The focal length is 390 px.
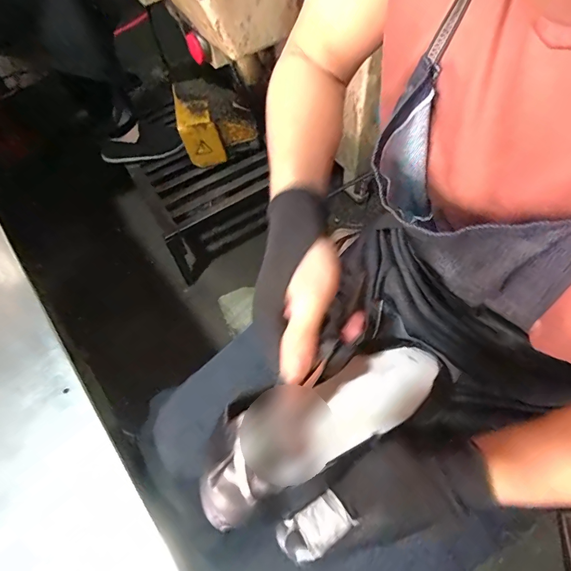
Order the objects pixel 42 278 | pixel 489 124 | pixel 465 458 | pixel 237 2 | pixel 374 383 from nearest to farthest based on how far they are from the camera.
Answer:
pixel 489 124 → pixel 465 458 → pixel 374 383 → pixel 237 2 → pixel 42 278

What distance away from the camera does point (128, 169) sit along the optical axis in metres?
1.206

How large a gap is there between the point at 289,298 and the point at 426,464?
150 mm

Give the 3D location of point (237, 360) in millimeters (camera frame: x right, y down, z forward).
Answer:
(-51, 79, 413)

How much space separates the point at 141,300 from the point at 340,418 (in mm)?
1075

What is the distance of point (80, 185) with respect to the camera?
115.8 cm

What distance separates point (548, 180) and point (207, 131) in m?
1.031

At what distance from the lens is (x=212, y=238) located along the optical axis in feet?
4.412

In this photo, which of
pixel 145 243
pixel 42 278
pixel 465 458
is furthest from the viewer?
pixel 145 243

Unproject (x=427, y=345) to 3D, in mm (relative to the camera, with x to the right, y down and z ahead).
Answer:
(159, 67, 433)

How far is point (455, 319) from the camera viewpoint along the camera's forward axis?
1.415ft

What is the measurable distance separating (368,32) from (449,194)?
0.563 ft

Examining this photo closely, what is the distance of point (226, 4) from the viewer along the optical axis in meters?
0.701

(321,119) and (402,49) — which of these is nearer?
(402,49)

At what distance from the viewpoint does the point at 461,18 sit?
0.758 feet

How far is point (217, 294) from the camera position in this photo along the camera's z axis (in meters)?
1.352

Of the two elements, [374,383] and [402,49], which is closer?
[402,49]

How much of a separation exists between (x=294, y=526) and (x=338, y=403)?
9.1cm

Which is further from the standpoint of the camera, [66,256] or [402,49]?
[66,256]

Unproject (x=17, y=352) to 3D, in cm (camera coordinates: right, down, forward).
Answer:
(-68.3, 17.0, 98.9)

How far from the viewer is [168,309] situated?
1.281 meters

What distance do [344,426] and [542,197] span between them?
0.203 meters

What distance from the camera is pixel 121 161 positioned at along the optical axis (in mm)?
1199
